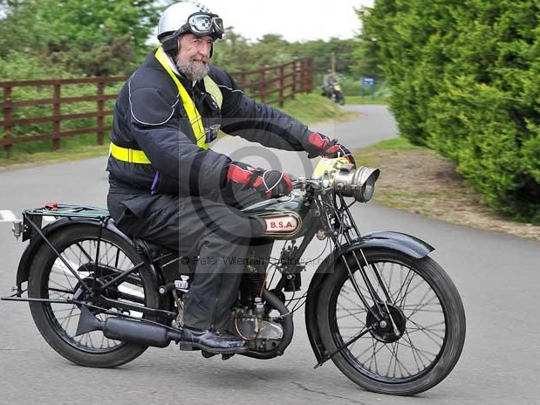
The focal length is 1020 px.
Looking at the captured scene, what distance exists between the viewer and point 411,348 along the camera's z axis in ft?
18.0

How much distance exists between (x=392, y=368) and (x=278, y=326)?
699mm

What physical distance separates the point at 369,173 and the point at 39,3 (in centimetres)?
2138

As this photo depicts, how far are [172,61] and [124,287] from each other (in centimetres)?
137

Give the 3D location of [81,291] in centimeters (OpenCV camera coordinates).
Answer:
(-108, 51, 587)

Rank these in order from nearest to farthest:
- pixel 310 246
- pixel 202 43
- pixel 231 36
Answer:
pixel 202 43
pixel 310 246
pixel 231 36

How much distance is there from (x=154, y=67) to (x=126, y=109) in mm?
266

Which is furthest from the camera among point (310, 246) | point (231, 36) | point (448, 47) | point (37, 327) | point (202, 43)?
point (231, 36)

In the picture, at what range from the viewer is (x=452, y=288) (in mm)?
5090

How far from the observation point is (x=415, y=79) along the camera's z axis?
44.8 feet

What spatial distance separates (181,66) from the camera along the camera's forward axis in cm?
536

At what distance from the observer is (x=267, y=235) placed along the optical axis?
5287 mm

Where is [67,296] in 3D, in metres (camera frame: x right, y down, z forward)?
(-1.18, 0.55, 5.96)

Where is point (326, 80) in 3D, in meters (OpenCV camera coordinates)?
(2.14, -4.59, 38.50)

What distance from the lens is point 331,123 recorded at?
2926 cm

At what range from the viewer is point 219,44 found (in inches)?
1335

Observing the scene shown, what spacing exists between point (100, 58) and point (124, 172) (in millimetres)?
20224

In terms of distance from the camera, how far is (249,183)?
5.01 meters

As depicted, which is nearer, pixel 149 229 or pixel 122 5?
pixel 149 229

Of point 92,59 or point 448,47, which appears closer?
point 448,47

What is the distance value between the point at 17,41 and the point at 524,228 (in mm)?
16368

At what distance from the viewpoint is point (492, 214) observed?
11.8 metres
